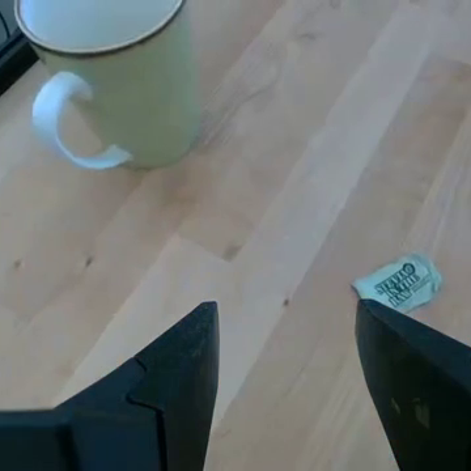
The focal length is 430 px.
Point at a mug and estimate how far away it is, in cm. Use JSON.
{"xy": [113, 45], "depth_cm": 22.4}
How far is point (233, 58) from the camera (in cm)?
38.1
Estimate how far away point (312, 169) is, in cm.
32.7
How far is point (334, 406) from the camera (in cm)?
25.6
